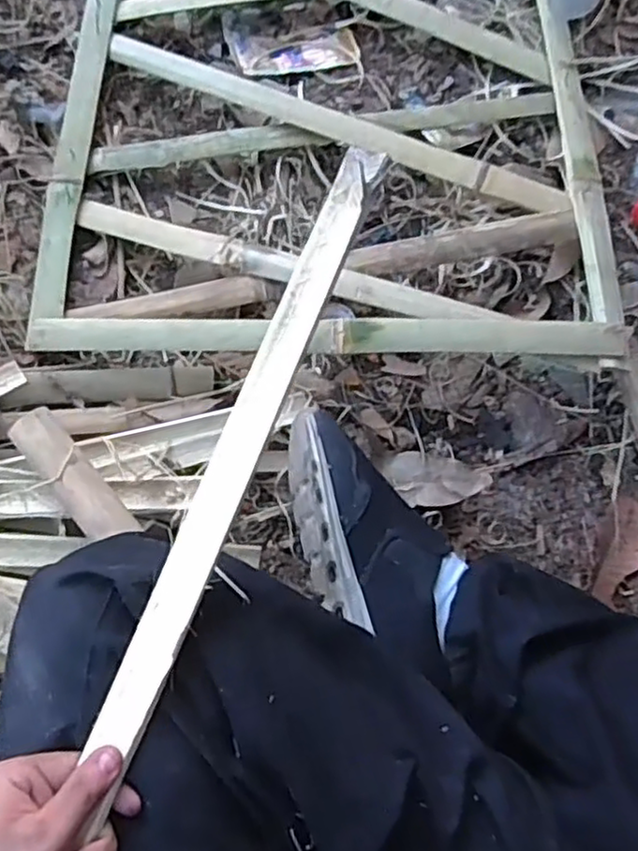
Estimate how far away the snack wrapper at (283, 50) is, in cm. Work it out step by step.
Opposite edges: (224, 42), (360, 53)
Real size ~ 14.2 cm
Size in pixels = sqrt((360 - 224)**2 + (53 - 42)**2) = 136 px
Focal length ~ 700 px
Distance = focal length * real size / size in pixels = 700 * 14.2 / 136 = 73.1 cm
